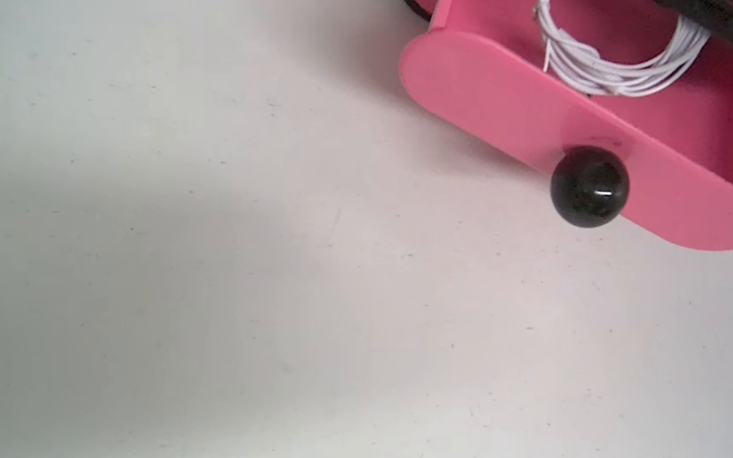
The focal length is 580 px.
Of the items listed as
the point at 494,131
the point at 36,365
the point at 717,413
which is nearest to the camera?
the point at 36,365

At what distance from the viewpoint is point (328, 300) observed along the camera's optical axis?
257 millimetres

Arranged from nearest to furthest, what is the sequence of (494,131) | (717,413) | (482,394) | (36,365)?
(36,365) → (494,131) → (482,394) → (717,413)

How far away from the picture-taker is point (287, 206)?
266 millimetres

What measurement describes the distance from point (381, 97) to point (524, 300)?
12.6cm

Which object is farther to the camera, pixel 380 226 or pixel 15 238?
pixel 380 226

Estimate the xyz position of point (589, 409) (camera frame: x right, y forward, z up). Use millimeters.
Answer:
(117, 292, -89)

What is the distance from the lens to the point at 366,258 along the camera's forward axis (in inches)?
10.72

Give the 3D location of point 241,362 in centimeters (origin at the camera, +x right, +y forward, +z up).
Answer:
(-5.0, 23.3, -5.1)

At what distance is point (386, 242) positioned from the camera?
0.917 ft

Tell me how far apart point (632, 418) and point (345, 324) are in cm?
16.8

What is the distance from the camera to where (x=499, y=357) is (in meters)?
0.281

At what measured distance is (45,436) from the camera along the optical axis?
0.653 ft

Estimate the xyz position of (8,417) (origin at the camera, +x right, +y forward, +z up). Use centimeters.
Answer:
(-12.1, 19.7, -6.0)

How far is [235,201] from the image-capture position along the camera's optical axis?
0.845 feet

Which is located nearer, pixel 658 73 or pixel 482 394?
pixel 658 73

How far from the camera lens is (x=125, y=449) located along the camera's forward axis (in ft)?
0.679

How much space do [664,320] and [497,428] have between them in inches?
5.51

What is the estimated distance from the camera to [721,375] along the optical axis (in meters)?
0.339

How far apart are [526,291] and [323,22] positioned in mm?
171

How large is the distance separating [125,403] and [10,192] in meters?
0.086

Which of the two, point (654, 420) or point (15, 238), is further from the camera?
point (654, 420)

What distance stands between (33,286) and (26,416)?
0.043 m
